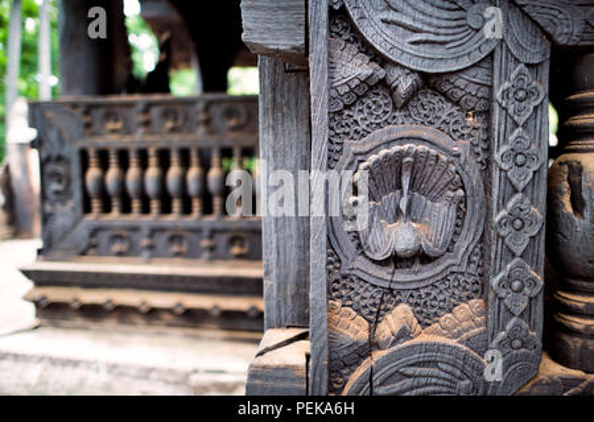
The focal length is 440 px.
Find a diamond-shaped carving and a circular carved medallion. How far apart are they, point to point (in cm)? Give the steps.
Diamond-shaped carving: pixel (518, 223), depth ≈ 76.8 cm
Circular carved medallion: pixel (407, 207), depth ≈ 79.1 cm
Difference in the image plane ≈ 19.1 cm
Depth difference = 79.1 − 76.8 = 2.3 cm
Total distance = √(difference in the image plane² + depth difference²) = √(19.1² + 2.3²) = 19.2 cm
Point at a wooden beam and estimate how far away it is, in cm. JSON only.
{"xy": [291, 160], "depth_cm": 82.9}
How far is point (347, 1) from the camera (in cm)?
73.7
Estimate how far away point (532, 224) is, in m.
0.77
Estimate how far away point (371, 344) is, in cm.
78.4
